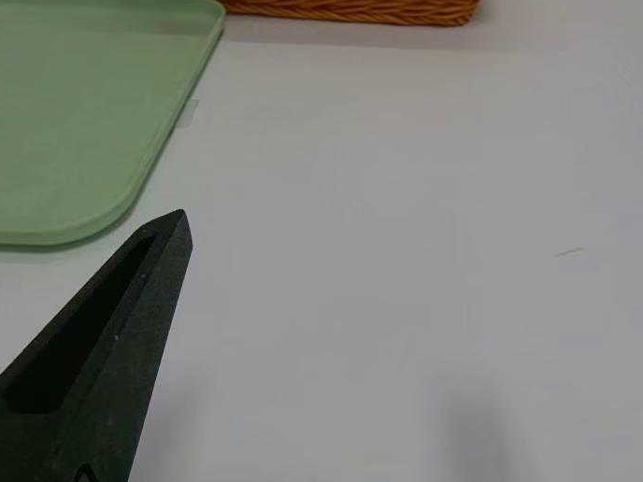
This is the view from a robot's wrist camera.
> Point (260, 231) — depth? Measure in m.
0.281 m.
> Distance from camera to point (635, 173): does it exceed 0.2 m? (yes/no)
Yes.
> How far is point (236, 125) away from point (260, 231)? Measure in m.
0.092 m.
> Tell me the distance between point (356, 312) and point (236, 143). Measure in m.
0.137 m.
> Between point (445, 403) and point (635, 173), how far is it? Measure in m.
0.186 m.
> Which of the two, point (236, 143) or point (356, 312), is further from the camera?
Point (236, 143).
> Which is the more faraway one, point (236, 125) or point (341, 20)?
Point (341, 20).
